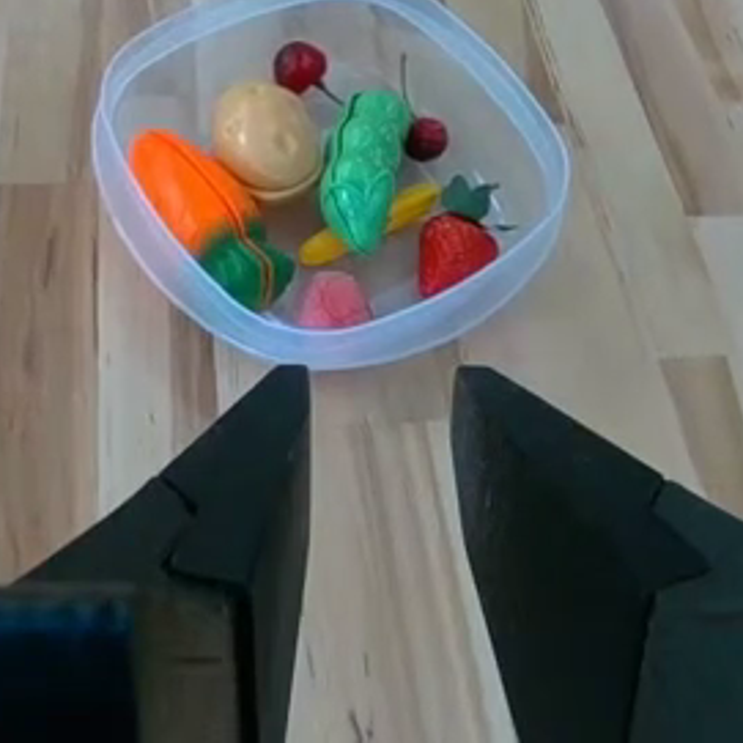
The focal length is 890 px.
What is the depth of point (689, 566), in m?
0.061
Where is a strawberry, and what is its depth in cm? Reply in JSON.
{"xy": [453, 250], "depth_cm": 35.1}
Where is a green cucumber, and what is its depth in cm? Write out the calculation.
Position in the image: (366, 168)
Opposite edges: (325, 162), (398, 176)
Apparent span = sqrt((398 - 325)^2 + (176 - 162)^2) = 74 px
True span: about 2.9 cm
Distance = focal length * true span / apparent span = 890 * 2.9 / 74 = 34.9 cm
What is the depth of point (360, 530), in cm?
31.9
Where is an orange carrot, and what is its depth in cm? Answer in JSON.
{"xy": [179, 182], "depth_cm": 33.7}
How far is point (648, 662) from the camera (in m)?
0.059
